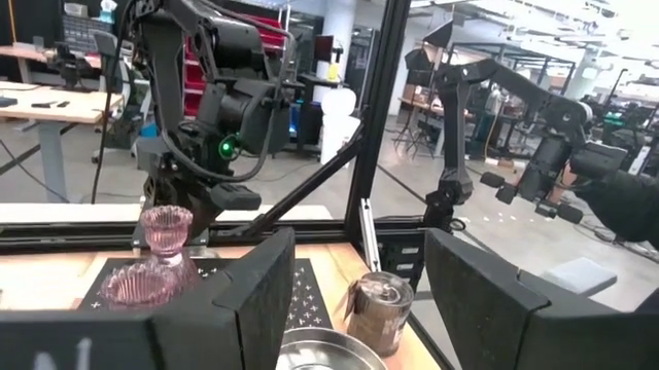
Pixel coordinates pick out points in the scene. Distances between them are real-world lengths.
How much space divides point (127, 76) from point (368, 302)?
10.737 feet

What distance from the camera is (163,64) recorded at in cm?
53.0

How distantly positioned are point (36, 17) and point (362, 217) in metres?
4.649

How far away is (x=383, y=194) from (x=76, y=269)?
2.815 meters

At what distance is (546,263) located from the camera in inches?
99.13

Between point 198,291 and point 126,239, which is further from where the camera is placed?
point 126,239

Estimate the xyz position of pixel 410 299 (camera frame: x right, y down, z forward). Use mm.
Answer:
(104, 149, 445)

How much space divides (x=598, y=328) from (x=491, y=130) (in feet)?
16.024

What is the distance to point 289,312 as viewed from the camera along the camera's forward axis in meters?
0.319

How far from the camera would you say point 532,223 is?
3248 mm

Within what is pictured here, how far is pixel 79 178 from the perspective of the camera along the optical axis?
2555 mm

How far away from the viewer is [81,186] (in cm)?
244.2

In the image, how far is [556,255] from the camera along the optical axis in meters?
2.690

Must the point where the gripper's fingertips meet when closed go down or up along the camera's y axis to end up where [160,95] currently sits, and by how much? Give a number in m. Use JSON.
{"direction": "up", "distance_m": 0.169}

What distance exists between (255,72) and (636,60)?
5785 millimetres

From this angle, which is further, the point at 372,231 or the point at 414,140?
the point at 414,140

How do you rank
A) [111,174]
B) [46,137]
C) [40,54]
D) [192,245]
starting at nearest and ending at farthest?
[192,245], [46,137], [111,174], [40,54]

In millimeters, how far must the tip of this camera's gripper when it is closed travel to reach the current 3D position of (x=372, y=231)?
581

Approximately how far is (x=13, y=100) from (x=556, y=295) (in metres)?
2.207

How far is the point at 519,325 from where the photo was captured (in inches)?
2.43

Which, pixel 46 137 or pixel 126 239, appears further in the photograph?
pixel 46 137

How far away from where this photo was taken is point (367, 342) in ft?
1.490

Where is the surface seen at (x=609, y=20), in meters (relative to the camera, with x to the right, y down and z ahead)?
(3.624, -2.211, 4.324)

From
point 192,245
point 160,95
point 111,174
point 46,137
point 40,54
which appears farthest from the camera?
point 40,54

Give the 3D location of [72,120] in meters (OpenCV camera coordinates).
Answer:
(-1.208, -0.316, 1.533)

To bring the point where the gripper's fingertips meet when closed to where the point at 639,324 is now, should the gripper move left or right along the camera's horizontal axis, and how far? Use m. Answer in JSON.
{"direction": "right", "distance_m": 0.027}

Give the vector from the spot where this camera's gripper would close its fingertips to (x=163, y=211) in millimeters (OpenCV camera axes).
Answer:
(-152, 0, 169)
